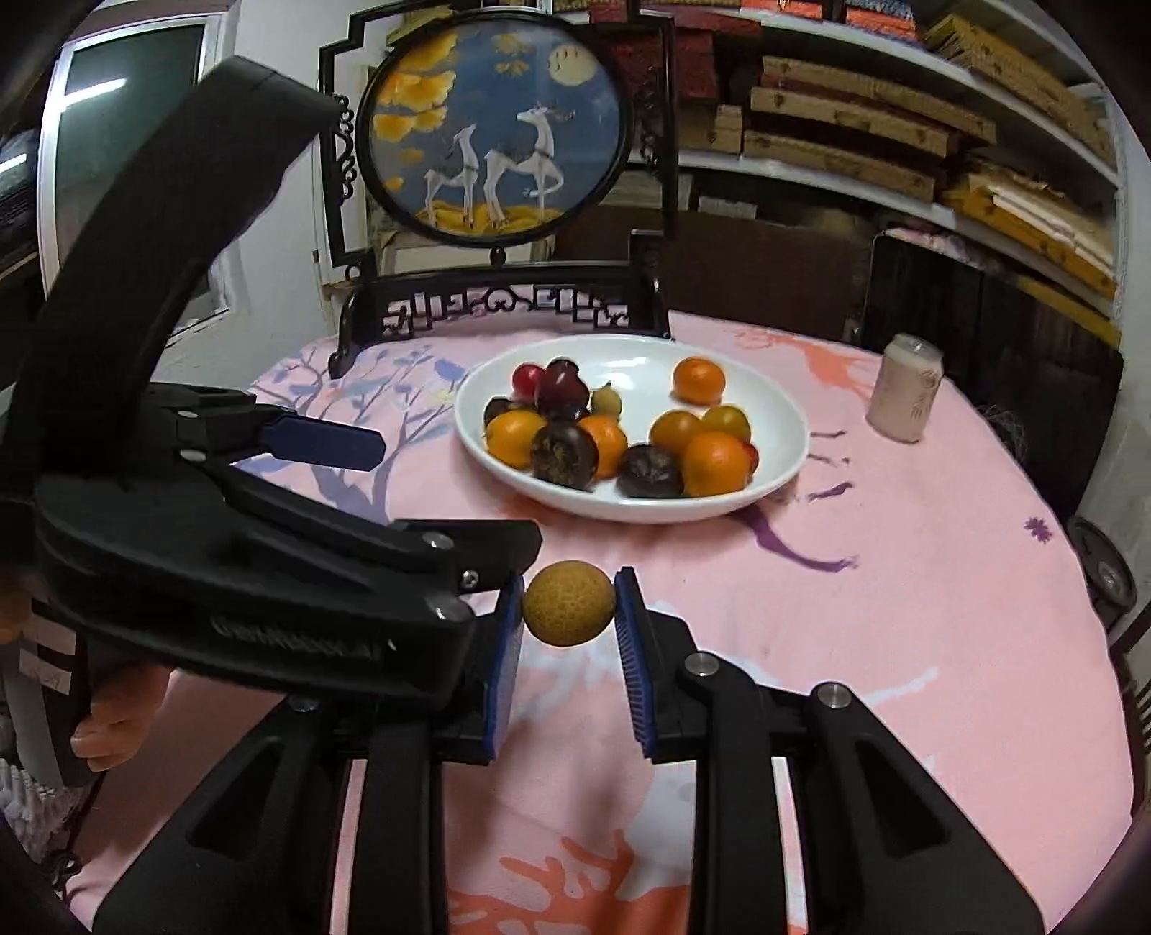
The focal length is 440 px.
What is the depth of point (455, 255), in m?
1.25
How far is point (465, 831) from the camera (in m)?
0.12
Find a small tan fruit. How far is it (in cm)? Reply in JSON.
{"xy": [569, 603], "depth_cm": 11.2}
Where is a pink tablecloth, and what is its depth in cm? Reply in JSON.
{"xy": [900, 576], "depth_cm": 20.4}
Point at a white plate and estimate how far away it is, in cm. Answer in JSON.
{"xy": [785, 411], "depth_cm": 31.2}
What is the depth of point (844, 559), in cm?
22.0
